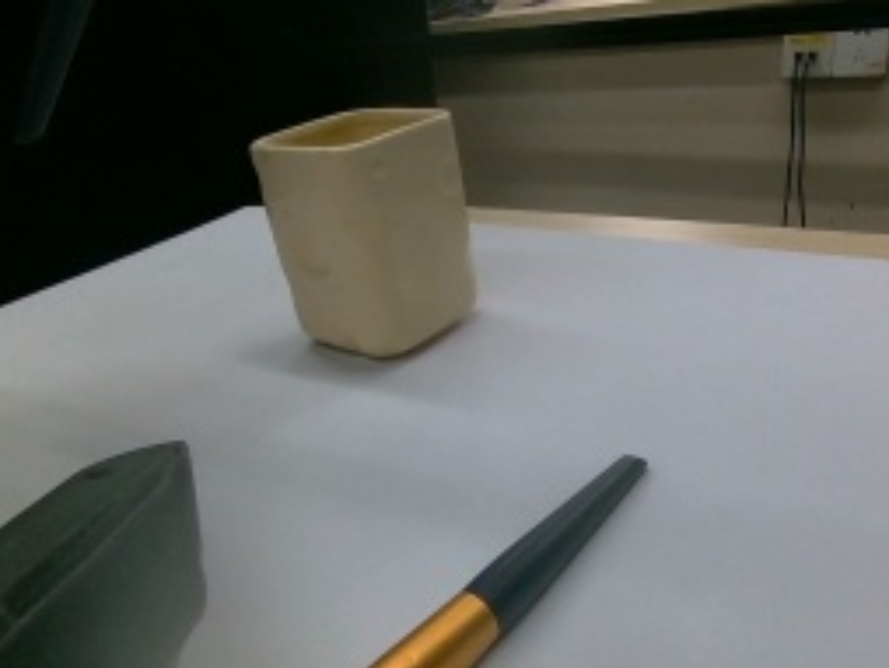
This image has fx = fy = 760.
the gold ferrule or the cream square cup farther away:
cream square cup
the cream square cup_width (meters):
0.095
